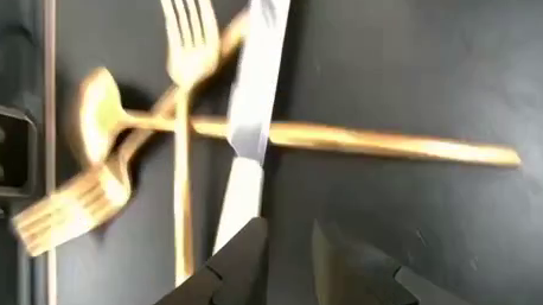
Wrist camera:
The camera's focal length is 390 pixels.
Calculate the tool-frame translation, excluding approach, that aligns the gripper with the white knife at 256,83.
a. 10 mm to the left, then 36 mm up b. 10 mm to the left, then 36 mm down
a. 10 mm to the left, then 36 mm up
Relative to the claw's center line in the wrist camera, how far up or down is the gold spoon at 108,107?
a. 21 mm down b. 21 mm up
b. 21 mm up
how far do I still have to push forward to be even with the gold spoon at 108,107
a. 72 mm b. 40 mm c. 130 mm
a. 72 mm
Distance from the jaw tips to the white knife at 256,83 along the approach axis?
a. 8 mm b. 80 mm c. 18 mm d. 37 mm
d. 37 mm
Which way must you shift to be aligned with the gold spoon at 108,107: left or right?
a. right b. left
b. left
